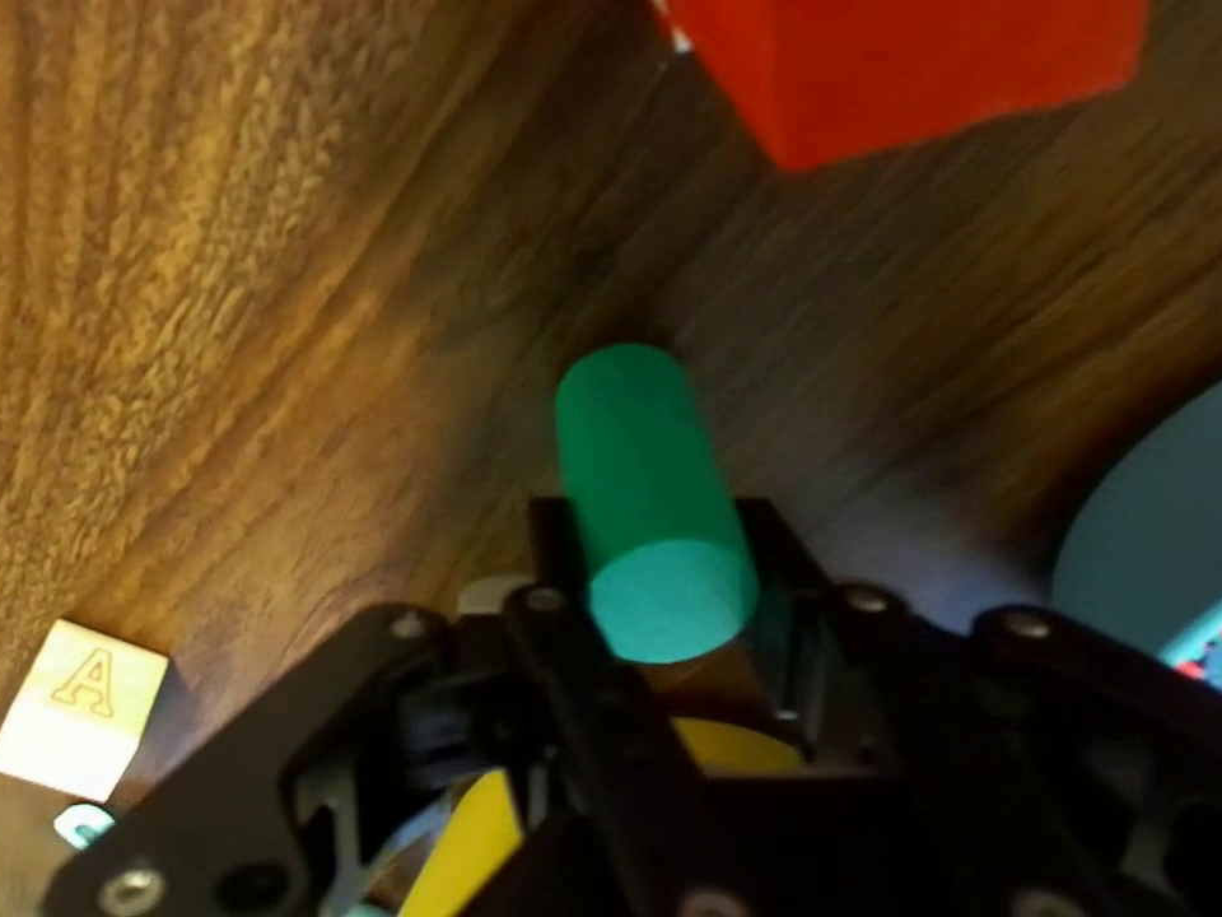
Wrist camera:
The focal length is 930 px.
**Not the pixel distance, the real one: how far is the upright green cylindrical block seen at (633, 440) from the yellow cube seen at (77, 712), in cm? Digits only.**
15.6

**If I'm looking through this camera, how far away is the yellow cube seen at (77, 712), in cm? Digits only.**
22.8

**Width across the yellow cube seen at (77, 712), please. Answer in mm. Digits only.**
32

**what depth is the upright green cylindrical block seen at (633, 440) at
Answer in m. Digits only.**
0.160

